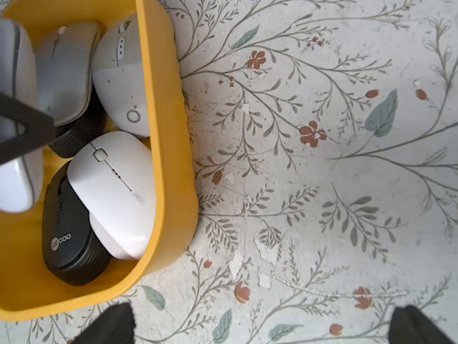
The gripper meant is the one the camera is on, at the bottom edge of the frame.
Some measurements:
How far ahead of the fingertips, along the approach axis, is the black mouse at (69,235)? Looking down the gripper's axis, the fingertips are behind the black mouse at (69,235) by 12.3 centimetres.
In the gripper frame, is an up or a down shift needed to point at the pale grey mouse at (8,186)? In the end effector's frame, pointing straight at the pale grey mouse at (8,186) requires the gripper to move down.
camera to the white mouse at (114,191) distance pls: The white mouse at (114,191) sits 22.2 centimetres from the camera.
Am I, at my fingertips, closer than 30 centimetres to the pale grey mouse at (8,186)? yes
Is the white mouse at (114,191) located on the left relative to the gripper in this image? yes
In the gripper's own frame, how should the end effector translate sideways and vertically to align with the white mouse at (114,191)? The alignment correction needed for the white mouse at (114,191) in the end effector's frame is 10.6 centimetres left and 4.1 centimetres down.
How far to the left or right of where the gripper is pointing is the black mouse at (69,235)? The left/right gap between the gripper fingers and the black mouse at (69,235) measures 15.0 centimetres left.
